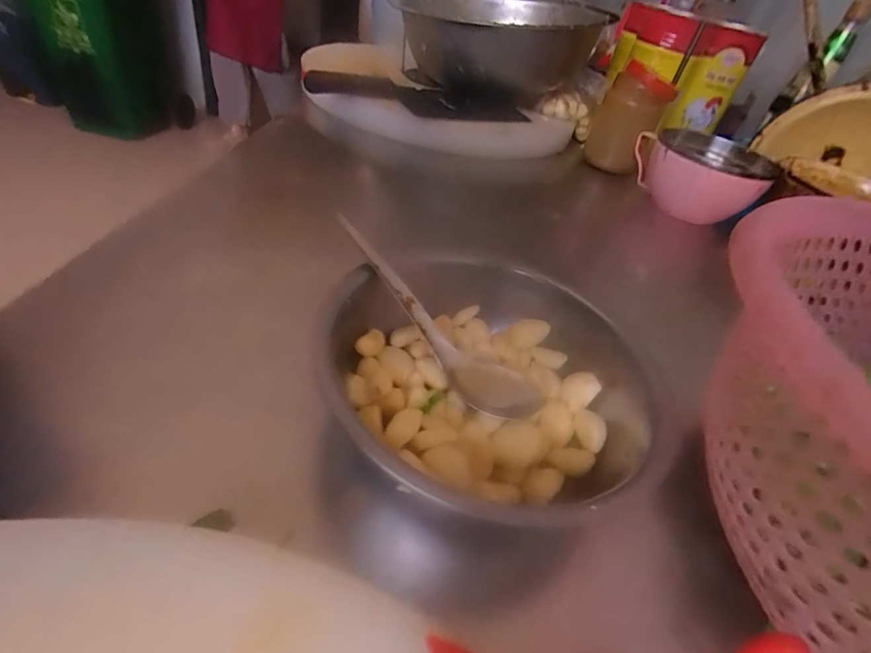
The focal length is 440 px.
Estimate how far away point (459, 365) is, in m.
0.249
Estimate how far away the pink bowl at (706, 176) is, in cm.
59.2
